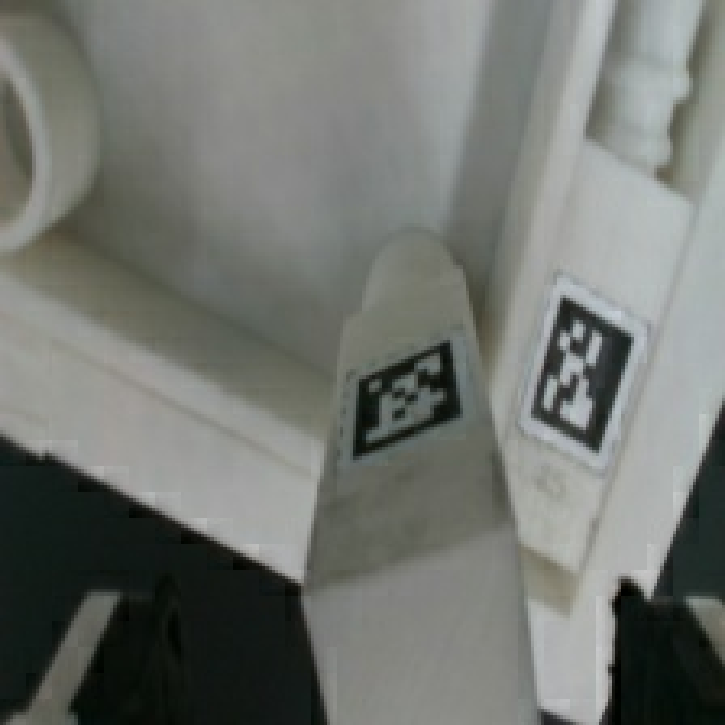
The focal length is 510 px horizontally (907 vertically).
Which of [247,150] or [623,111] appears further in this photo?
[247,150]

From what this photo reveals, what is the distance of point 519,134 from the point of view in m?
0.147

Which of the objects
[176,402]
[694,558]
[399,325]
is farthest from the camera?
[694,558]

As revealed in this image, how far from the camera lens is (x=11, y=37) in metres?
0.127

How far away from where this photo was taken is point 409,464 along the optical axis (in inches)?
3.32

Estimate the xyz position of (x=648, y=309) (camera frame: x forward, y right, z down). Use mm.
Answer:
(130, 71, -7)

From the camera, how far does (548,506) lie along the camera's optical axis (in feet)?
0.468

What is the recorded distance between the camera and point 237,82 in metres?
0.146

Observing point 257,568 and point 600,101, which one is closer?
point 600,101

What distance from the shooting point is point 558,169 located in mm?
123

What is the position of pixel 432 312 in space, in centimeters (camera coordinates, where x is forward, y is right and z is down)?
(11.8, 1.5, -0.6)

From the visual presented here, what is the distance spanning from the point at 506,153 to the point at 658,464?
2.48 inches

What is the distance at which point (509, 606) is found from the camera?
0.071m

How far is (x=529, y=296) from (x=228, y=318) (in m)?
0.091

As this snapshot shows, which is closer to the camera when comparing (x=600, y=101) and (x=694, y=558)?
(x=600, y=101)

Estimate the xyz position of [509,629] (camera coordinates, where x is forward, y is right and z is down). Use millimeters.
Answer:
(72, 20, 22)

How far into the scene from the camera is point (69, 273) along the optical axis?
145 millimetres

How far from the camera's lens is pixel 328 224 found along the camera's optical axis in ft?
0.506

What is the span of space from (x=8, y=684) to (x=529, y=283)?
21.3cm

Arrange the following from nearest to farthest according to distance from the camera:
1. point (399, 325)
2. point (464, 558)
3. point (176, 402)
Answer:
point (464, 558), point (399, 325), point (176, 402)

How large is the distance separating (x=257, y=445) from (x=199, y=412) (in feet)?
0.055

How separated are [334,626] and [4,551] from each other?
6.79 inches
